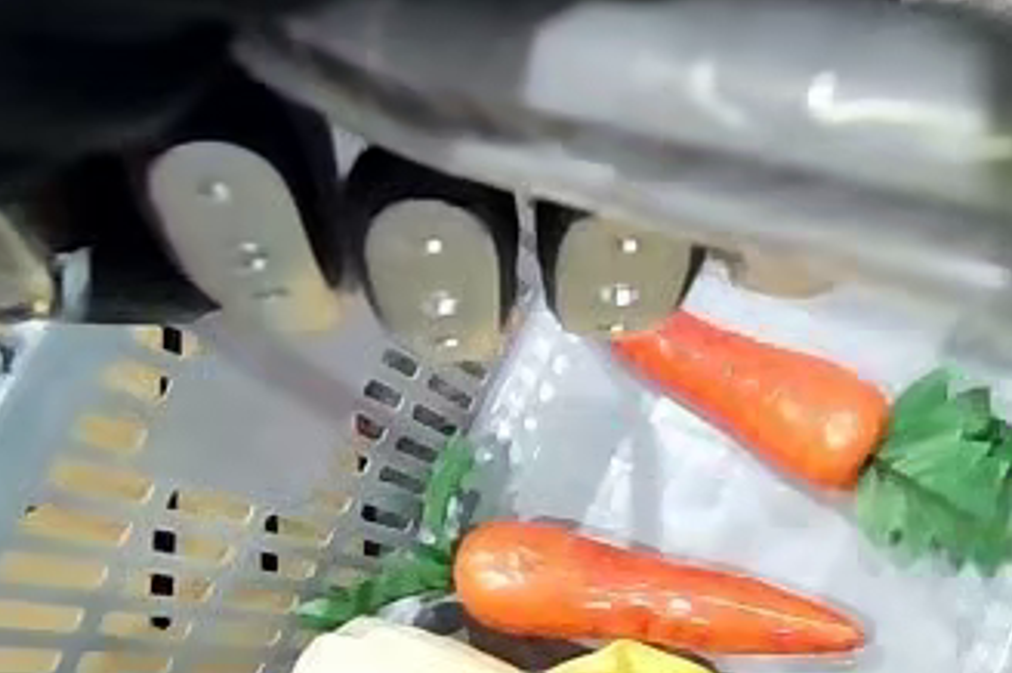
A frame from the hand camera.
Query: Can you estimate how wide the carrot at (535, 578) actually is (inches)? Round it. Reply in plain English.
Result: roughly 1 in
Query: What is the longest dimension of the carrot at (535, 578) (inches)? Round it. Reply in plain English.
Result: Around 5 in, longest side.
